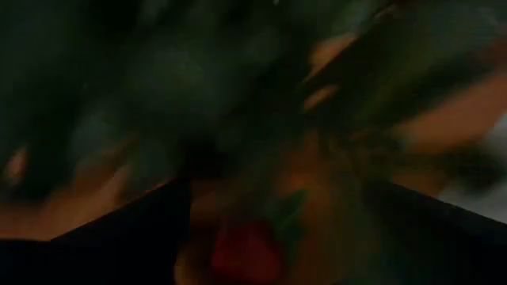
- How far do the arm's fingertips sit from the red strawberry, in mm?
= 33
